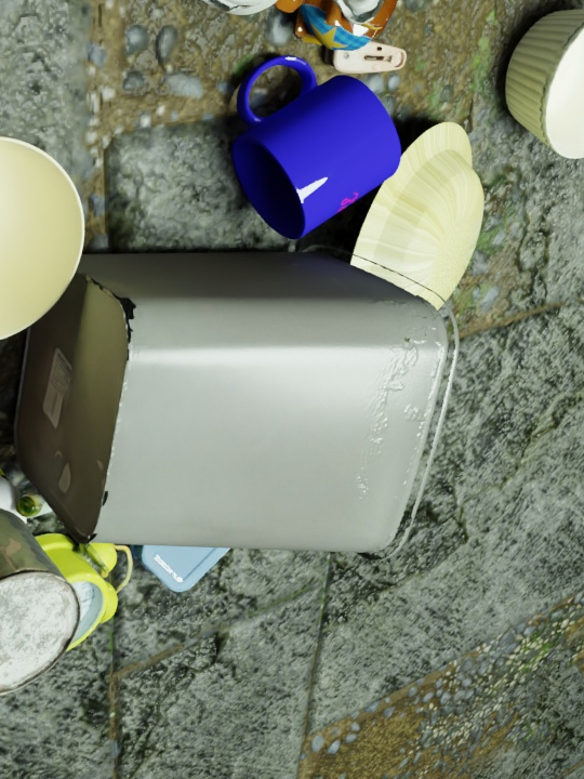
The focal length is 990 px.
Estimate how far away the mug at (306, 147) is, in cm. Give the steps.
Edges: (260, 64), (352, 204)
True span ≈ 11.3 cm
Apparent span = √((352 - 260)² + (204 - 64)²) = 168 px
Depth = focal length · true span / apparent span = 990 · 11.3 / 168 = 66.6 cm
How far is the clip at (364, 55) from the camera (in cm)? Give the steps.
Edges: (331, 60), (406, 54)
True span ≈ 5.2 cm
Apparent span = √((406 - 331)² + (60 - 54)²) = 75 px
Depth = focal length · true span / apparent span = 990 · 5.2 / 75 = 68.6 cm
